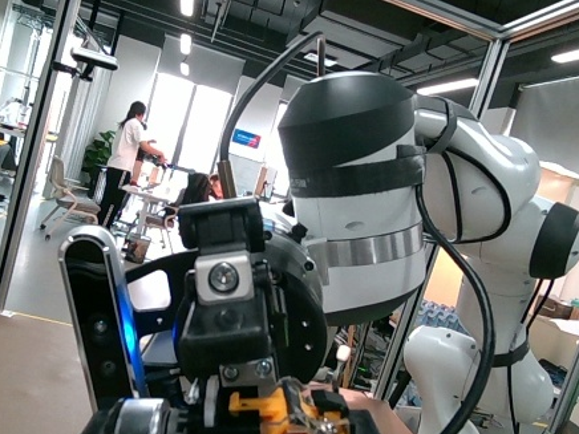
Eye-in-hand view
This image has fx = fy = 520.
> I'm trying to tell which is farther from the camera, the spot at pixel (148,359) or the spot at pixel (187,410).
the spot at pixel (148,359)
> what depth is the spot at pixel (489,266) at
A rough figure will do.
69 cm
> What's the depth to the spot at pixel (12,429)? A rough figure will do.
87 cm
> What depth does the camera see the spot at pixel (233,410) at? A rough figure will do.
13 cm
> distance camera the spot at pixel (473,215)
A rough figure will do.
59 cm
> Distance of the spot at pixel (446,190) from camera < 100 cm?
yep
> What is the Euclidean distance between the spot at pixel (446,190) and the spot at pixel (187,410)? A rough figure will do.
50 cm
